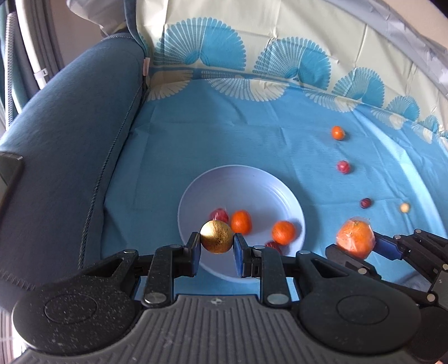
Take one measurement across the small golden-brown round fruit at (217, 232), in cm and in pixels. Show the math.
True size ~ 2.4 cm
Edges: (211, 252), (222, 220)
Apparent size = sqrt((222 - 211)**2 + (252 - 220)**2) = 34 px
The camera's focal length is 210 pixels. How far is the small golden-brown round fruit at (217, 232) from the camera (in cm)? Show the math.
Distance = focal length * true size / apparent size = 210 * 2.4 / 34 = 14.8 cm
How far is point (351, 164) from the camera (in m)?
0.43
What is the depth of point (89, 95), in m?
0.29
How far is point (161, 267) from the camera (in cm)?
8.0
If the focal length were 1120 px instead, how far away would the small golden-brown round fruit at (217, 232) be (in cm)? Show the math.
Distance = focal length * true size / apparent size = 1120 * 2.4 / 34 = 79.1 cm
